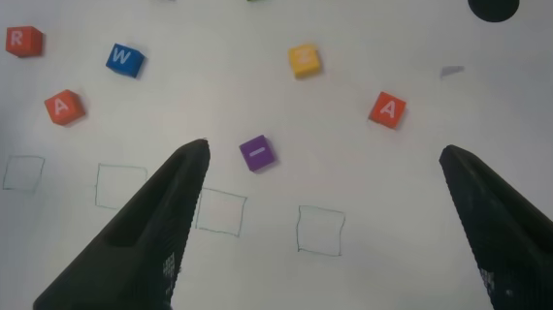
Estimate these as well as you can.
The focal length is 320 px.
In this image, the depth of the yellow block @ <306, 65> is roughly 348 mm.
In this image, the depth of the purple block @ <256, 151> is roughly 338 mm.
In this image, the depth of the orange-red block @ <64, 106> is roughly 352 mm.
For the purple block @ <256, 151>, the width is 29 mm.
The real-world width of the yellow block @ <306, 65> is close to 31 mm.
